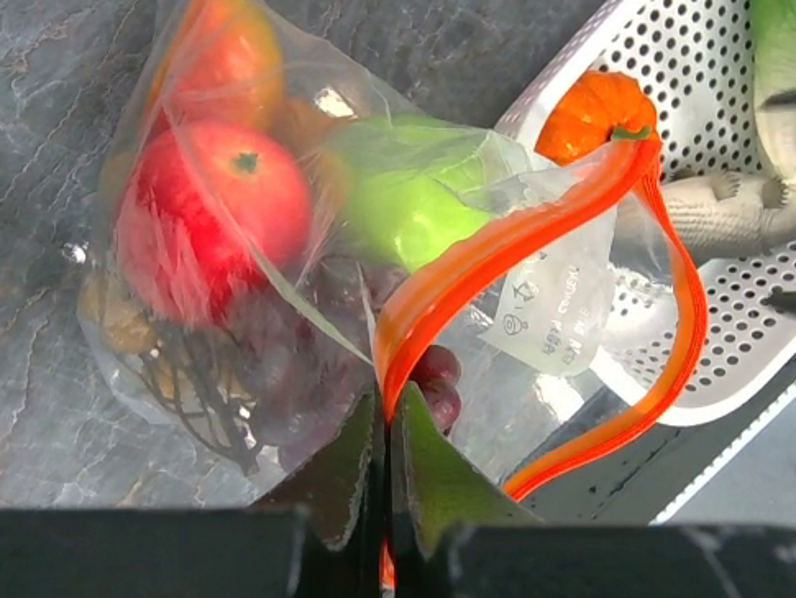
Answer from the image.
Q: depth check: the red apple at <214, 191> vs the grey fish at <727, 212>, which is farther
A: grey fish
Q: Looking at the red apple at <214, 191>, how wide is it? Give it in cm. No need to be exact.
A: 8
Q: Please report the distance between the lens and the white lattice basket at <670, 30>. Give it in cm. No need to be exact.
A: 40
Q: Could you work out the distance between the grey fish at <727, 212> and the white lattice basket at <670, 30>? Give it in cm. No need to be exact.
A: 12
